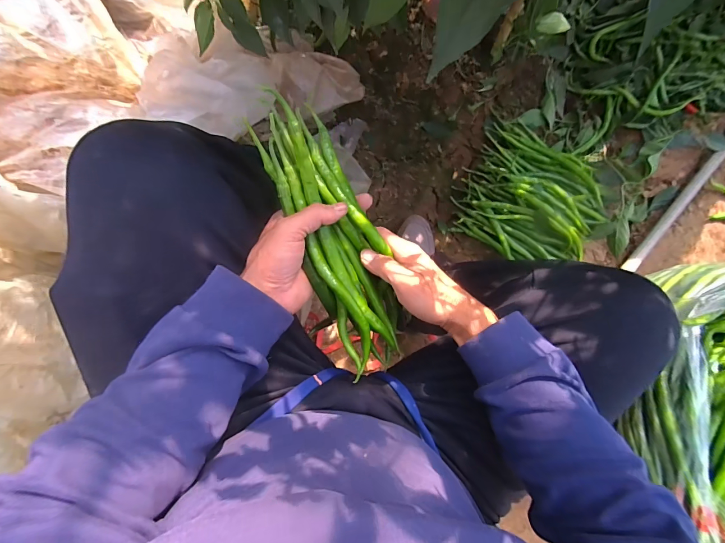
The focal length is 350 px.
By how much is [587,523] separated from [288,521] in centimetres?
24.5

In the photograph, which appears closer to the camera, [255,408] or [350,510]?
[350,510]

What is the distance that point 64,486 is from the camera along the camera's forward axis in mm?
223

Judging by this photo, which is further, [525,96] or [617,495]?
[525,96]

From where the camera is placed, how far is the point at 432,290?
35.8 centimetres

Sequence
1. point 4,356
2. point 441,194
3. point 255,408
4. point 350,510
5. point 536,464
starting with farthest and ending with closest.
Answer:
point 441,194, point 4,356, point 255,408, point 536,464, point 350,510

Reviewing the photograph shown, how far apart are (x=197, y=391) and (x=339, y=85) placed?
60.1 cm

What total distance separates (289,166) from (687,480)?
0.59 meters

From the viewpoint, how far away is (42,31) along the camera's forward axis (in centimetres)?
51.0

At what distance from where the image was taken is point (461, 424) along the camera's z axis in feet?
1.33

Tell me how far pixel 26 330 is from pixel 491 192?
0.84 metres

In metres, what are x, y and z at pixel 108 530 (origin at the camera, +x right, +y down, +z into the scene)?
(-0.159, 0.162, 0.222)

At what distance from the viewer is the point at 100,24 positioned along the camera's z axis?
59.4 centimetres

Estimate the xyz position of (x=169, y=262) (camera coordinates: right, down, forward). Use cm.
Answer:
(-16.2, -0.7, 29.7)

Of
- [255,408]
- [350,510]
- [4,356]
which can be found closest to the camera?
[350,510]

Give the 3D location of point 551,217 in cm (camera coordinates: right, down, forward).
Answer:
(40.1, -11.4, 75.1)

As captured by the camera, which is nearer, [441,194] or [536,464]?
[536,464]

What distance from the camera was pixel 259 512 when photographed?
0.631 ft

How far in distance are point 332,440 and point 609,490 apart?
0.23 metres

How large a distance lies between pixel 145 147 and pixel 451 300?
30.7 centimetres

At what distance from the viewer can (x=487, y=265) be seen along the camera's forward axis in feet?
3.39

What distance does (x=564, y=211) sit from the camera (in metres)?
0.76

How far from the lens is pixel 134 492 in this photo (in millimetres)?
248
